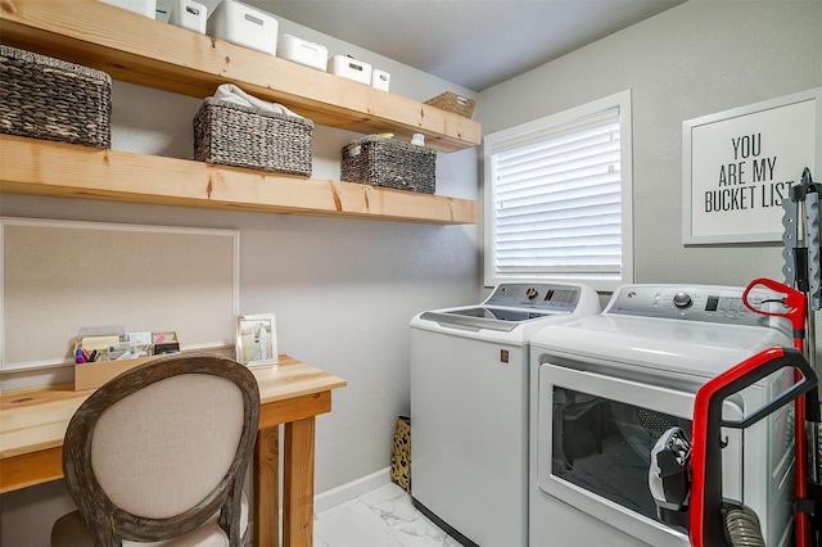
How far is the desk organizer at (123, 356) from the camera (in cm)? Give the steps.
Opposite edges: (73, 357), (180, 349)
Physical span ≈ 37.7 cm
Span in pixels = √((180 - 73)² + (357 - 349)²) = 107 px
Focal length ≈ 410 px
Depth = focal length · physical span / span in pixels = 410 · 37.7 / 107 = 144.5 cm
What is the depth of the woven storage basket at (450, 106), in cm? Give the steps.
Opposite edges: (425, 101), (472, 116)
Physical span ≈ 27.7 cm
Span in pixels = √((472 - 425)² + (116 - 101)²) = 49 px
Depth = focal length · physical span / span in pixels = 410 · 27.7 / 49 = 231.8 cm
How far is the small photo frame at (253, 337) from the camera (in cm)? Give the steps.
Opposite edges: (256, 314), (256, 366)
Physical span ≈ 23.1 cm
Span in pixels = 366 - 314 = 52 px
Depth = focal length · physical span / span in pixels = 410 · 23.1 / 52 = 182.1 cm
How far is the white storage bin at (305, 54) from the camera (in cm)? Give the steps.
Opposite edges: (278, 44), (328, 60)
Physical span ≈ 22.3 cm
Span in pixels = √((328 - 278)² + (60 - 44)²) = 52 px
Depth = focal length · physical span / span in pixels = 410 · 22.3 / 52 = 175.8 cm
